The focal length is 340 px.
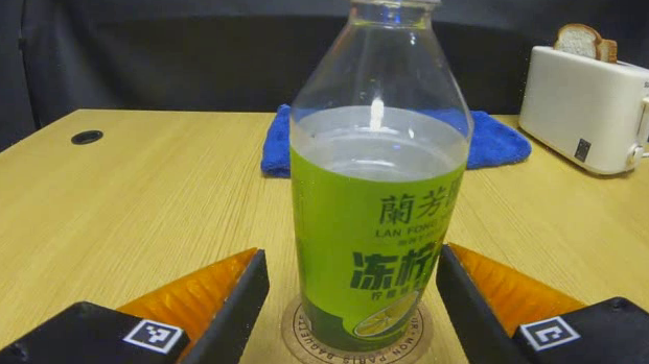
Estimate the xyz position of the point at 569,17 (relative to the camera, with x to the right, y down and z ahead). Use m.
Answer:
(0.412, -0.291, 0.381)

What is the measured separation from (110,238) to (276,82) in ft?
1.127

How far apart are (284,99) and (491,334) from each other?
0.459 m

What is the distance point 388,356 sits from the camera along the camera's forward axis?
0.148 meters

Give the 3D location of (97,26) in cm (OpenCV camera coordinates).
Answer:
(-40.5, -27.6, 42.1)

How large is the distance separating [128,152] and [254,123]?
18.5 centimetres

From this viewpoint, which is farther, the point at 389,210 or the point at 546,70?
the point at 546,70

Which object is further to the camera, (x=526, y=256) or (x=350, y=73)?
(x=526, y=256)

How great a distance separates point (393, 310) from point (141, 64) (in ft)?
1.769

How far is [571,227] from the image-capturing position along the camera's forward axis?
0.771ft

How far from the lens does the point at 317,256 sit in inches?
4.61

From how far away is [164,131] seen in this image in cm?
42.6

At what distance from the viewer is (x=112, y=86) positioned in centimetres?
48.7

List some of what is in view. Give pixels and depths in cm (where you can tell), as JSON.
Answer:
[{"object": "water bottle", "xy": [379, 176]}, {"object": "coaster", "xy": [356, 362], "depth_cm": 14.6}]

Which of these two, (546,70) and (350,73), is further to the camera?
(546,70)

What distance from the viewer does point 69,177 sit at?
30.3 centimetres

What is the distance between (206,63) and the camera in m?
0.455

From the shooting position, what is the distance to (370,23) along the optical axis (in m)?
0.087
